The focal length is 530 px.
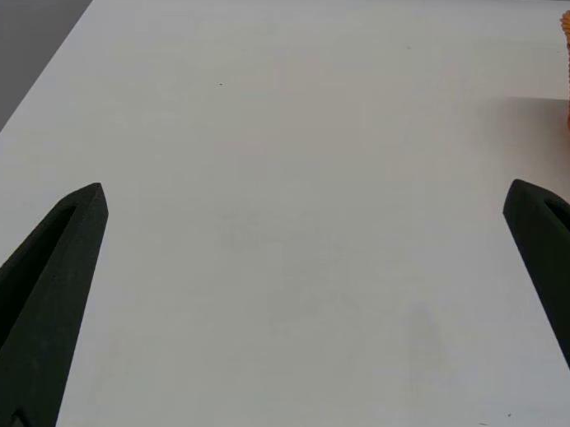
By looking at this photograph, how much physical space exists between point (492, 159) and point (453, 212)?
3.27 inches

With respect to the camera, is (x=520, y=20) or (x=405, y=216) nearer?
(x=405, y=216)

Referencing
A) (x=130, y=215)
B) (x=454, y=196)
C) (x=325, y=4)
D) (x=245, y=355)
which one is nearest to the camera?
(x=245, y=355)

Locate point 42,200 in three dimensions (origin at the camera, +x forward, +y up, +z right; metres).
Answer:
(0.379, 0.009, -0.175)

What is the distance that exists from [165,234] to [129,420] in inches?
5.18

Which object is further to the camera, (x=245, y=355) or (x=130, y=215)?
(x=130, y=215)

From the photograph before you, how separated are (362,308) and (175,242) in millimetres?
132

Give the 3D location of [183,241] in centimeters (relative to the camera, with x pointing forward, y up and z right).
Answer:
(35.9, -1.9, -6.9)

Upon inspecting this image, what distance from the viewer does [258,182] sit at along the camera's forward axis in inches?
16.06

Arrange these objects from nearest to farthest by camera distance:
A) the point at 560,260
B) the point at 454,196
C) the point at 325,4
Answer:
the point at 560,260 < the point at 454,196 < the point at 325,4

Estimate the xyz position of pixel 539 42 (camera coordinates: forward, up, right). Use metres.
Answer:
(0.612, 0.196, 0.291)

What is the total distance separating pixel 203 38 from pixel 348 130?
210 millimetres

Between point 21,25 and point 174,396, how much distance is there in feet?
2.154

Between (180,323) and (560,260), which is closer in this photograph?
(560,260)

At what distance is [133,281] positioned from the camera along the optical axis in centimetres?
33.2

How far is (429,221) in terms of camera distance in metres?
0.387

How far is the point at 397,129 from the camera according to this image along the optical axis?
18.47 inches

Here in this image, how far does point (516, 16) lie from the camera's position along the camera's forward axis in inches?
26.04

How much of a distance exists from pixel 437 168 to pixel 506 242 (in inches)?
3.42

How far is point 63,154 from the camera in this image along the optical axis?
16.41 inches

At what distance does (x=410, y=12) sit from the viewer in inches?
25.38

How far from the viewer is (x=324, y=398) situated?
0.284 m

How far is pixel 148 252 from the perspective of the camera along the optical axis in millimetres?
350
